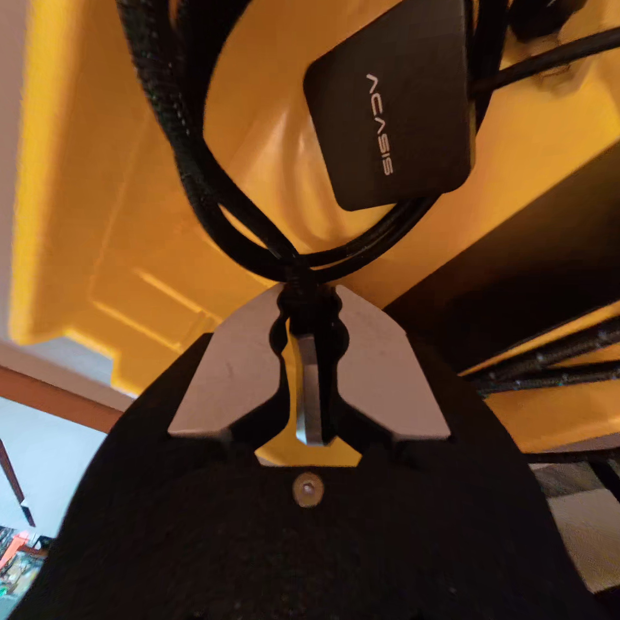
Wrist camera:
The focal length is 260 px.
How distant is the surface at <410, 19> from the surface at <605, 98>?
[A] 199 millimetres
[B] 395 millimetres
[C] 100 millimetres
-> C
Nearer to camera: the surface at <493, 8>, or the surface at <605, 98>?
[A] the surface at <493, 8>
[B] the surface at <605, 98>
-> A
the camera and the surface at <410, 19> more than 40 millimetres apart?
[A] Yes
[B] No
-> A
